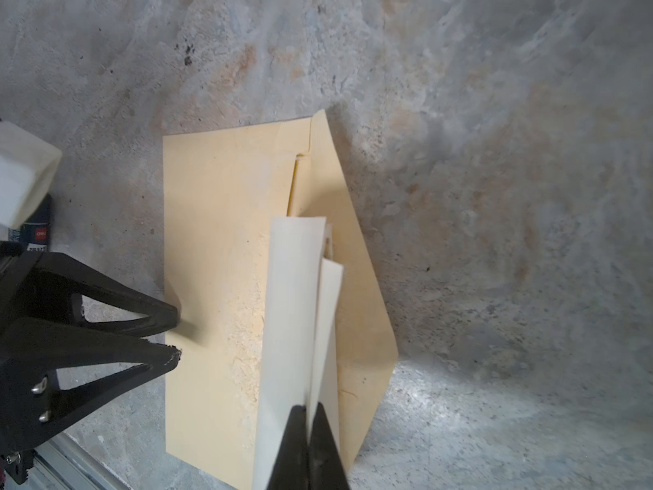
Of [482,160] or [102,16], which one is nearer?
[482,160]

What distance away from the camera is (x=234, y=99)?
164 millimetres

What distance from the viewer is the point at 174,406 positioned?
18.9 centimetres

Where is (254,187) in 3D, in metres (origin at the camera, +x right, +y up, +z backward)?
(-0.043, 0.031, -0.159)

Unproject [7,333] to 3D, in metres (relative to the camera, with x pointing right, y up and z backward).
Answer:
(-0.138, -0.035, -0.104)

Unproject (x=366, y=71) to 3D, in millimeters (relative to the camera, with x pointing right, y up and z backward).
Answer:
(18, 77, -139)

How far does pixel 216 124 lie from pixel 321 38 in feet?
0.246

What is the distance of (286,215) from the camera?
15.2 cm

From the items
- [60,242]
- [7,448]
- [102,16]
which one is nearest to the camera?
[7,448]

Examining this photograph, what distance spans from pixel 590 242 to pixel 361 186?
0.091m

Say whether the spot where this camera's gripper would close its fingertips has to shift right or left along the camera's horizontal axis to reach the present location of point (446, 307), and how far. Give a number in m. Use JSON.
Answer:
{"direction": "right", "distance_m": 0.065}

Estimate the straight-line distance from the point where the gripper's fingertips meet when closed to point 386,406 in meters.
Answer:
0.068

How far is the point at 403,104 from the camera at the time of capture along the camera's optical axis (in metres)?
0.135

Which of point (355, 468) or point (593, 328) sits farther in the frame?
point (355, 468)

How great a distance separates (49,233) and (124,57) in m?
0.165

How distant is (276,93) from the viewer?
0.509 feet

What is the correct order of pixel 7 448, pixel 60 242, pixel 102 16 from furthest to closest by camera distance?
pixel 60 242
pixel 102 16
pixel 7 448

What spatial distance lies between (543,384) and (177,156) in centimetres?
22.8

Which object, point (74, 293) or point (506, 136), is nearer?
point (506, 136)

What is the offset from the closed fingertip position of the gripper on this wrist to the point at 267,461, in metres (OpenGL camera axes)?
(-0.020, -0.047, -0.042)

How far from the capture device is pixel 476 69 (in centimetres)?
12.6

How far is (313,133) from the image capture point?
0.147 meters

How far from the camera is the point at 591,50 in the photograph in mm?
114

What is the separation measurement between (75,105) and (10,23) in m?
0.122

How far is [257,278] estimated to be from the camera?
160mm

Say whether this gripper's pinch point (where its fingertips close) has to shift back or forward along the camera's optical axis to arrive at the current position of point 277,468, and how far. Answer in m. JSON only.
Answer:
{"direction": "back", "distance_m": 0.030}

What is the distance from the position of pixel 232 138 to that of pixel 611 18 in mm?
166
